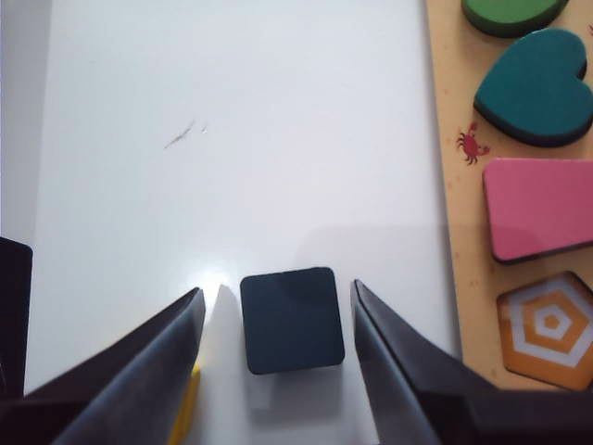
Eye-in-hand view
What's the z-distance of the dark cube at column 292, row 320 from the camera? 13.2 cm.
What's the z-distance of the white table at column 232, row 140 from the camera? 15.0 cm.
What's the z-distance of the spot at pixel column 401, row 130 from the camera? 14.8 cm.
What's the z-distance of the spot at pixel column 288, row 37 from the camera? 15.4 cm.
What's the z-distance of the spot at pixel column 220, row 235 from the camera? 14.6 cm.
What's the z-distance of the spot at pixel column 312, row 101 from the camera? 15.1 cm.
